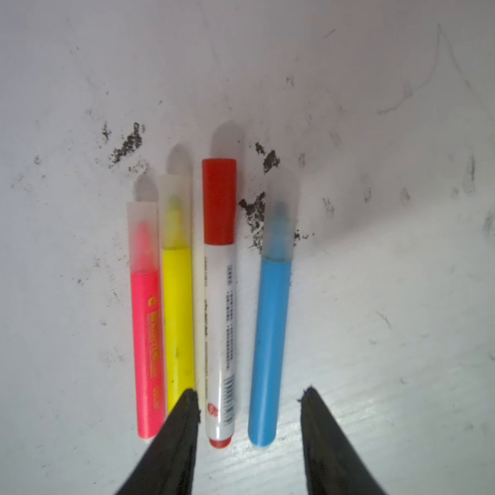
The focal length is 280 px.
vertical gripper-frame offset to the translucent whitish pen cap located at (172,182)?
5.1cm up.
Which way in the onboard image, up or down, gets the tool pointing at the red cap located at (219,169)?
Up.
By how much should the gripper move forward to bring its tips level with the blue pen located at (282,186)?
Approx. 7.3cm.
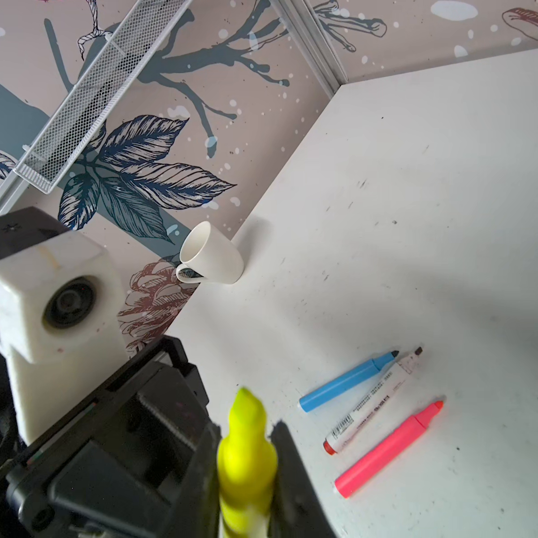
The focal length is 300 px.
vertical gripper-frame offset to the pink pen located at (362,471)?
18.7cm down.
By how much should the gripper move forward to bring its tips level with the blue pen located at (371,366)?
Approx. 17.2cm.
